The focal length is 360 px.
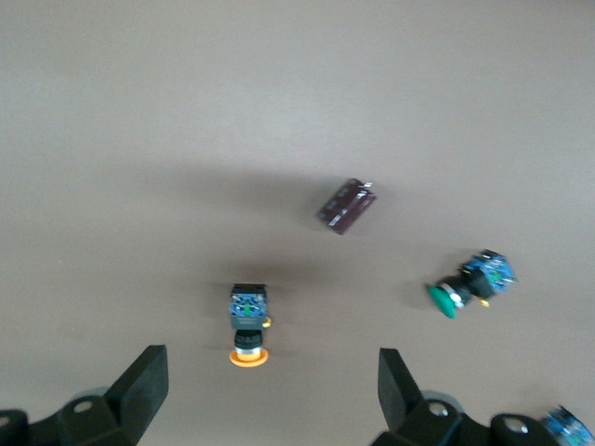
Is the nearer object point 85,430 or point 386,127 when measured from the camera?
point 85,430

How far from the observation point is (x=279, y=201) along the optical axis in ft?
1.189

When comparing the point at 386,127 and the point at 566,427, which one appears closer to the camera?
the point at 386,127

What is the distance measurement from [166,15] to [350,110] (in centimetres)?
19.1

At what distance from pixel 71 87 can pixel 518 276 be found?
1.609 feet

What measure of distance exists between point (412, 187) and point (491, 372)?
0.235 metres

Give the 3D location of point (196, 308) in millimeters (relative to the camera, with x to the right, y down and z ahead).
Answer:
(-110, 90, 383)

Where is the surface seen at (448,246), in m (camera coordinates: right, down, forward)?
(0.156, 0.023, 0.375)

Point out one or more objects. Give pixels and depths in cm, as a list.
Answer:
- green-capped button [465, 285]: 36.1 cm

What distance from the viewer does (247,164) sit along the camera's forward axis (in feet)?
1.164

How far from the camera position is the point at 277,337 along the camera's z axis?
1.285 ft

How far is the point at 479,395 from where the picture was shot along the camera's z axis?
0.411 metres

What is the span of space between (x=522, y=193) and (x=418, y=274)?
134 mm

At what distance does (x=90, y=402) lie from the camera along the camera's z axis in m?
0.109

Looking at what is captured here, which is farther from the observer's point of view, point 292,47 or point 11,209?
point 11,209

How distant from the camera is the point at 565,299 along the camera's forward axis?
0.391 meters

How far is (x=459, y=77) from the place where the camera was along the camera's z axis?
1.126 feet

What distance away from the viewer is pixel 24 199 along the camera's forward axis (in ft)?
1.169
